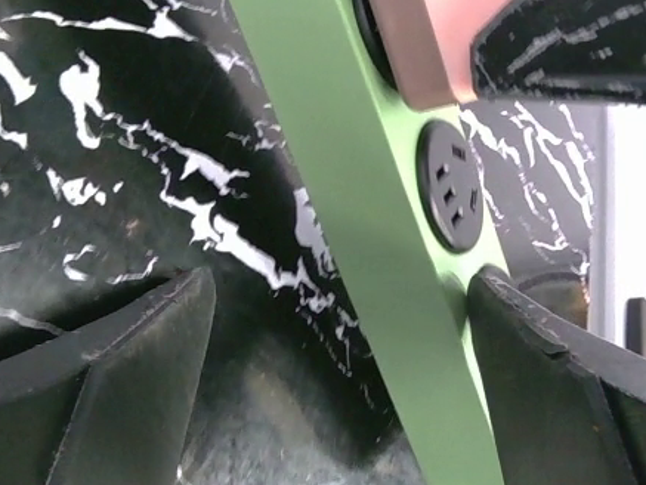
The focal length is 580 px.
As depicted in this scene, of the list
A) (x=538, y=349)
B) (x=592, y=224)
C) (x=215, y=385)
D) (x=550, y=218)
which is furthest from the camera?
(x=592, y=224)

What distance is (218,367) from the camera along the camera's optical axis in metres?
0.16

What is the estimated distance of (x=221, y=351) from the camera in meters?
0.16

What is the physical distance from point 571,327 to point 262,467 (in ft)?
0.31

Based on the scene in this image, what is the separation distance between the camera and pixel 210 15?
175mm

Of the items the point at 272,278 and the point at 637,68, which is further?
the point at 272,278

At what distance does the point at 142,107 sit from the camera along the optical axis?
0.503 ft

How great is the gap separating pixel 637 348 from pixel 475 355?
0.26 metres

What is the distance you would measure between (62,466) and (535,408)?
7.2cm

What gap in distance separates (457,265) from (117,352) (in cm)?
8.9

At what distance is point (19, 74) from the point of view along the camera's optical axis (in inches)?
5.23

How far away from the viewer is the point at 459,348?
0.15 meters

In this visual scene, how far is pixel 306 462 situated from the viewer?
6.76 inches

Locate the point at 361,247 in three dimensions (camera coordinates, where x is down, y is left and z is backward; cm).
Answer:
(0.1, -1.0, -14.6)

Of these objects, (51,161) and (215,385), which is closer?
(51,161)

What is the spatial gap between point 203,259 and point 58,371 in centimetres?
7.8

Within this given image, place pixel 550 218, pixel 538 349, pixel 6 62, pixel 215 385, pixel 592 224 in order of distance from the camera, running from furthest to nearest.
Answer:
pixel 592 224 → pixel 550 218 → pixel 215 385 → pixel 6 62 → pixel 538 349

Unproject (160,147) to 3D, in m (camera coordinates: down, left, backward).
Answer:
(-0.026, 0.044, -0.155)

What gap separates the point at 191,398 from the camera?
136 millimetres

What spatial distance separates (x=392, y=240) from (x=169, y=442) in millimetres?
67

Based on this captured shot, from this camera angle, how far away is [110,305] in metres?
0.14

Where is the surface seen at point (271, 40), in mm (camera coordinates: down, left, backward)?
(-47, 12, -131)

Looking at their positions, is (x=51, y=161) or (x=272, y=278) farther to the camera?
(x=272, y=278)
